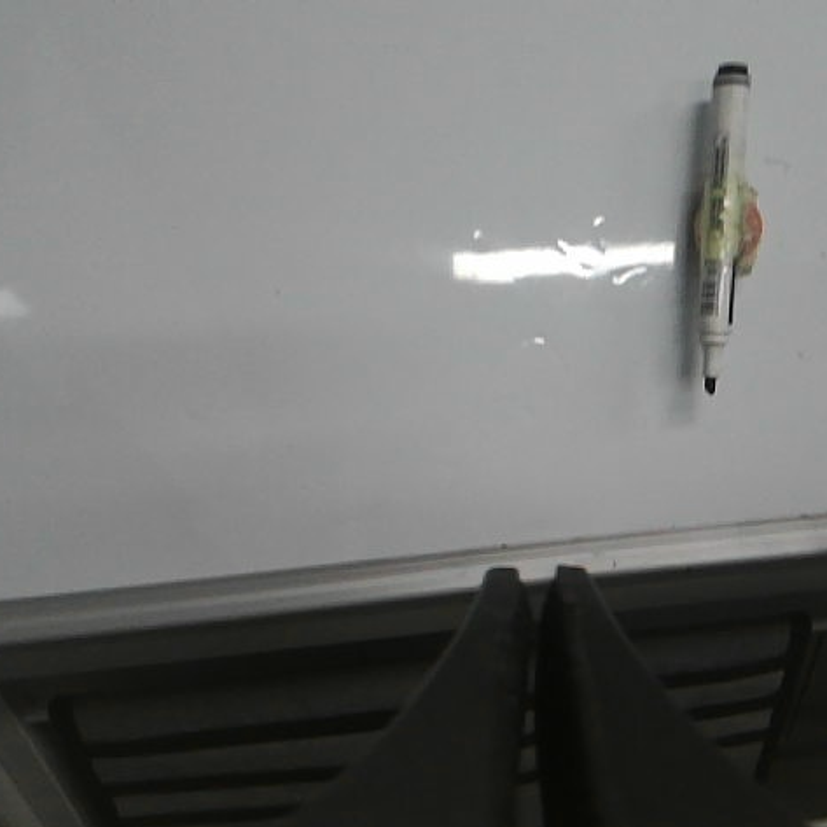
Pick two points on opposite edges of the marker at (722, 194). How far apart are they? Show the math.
Actual span ≈ 13.2 cm
Endpoints: (706, 390), (734, 64)
Apparent span = √((734 − 706)² + (390 − 64)²) = 327 px
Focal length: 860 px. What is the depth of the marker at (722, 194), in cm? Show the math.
Distance from the camera = focal length × actual span / apparent span = 860 × 13.2 / 327 = 34.7 cm
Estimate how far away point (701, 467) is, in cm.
38.9
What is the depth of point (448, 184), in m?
0.357
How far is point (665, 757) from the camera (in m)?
0.072
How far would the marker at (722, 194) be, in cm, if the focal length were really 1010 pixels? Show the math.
Distance from the camera = focal length × actual span / apparent span = 1010 × 13.2 / 327 = 40.8 cm
